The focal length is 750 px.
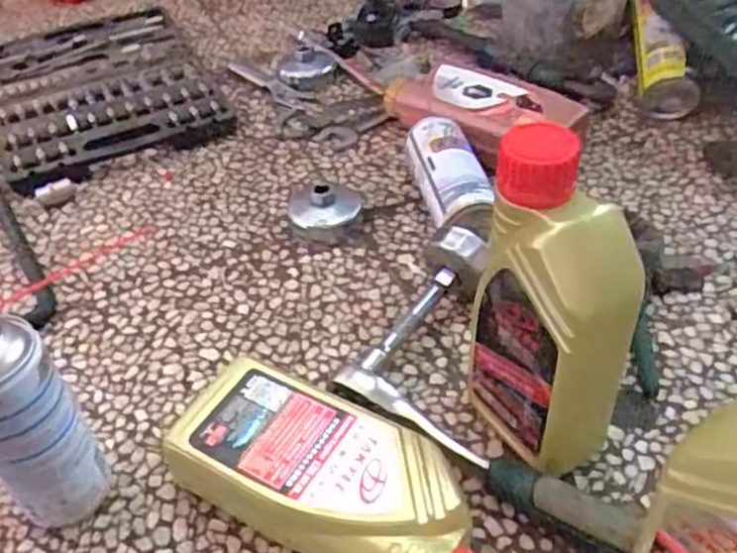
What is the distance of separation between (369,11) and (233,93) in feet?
0.909

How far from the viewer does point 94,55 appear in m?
1.011

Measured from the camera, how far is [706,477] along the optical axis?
0.345 metres

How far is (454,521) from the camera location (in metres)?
0.462

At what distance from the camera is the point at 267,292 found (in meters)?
0.701

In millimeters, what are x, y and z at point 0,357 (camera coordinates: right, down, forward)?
(-224, 49, 455)

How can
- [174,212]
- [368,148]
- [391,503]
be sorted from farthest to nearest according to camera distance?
1. [368,148]
2. [174,212]
3. [391,503]

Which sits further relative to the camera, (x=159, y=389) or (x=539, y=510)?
(x=159, y=389)

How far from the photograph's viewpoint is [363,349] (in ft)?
2.111

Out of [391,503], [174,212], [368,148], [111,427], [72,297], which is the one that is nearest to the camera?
[391,503]

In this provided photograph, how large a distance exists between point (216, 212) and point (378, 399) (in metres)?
0.319

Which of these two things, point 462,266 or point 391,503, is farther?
point 462,266

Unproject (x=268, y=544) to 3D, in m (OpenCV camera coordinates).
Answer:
(-0.069, 0.185, 0.516)

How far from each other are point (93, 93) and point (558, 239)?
2.325 ft

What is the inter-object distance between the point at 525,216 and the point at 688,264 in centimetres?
33.7

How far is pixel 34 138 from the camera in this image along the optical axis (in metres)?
0.867

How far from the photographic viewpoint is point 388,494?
47.1 centimetres

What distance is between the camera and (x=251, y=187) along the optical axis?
2.670 ft

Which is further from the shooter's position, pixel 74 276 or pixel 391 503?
pixel 74 276

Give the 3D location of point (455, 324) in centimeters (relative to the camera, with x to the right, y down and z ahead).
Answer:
(7.7, 4.3, 66.2)

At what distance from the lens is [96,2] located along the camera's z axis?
116.1cm

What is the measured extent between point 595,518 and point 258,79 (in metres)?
0.687

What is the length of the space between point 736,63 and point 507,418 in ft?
1.778
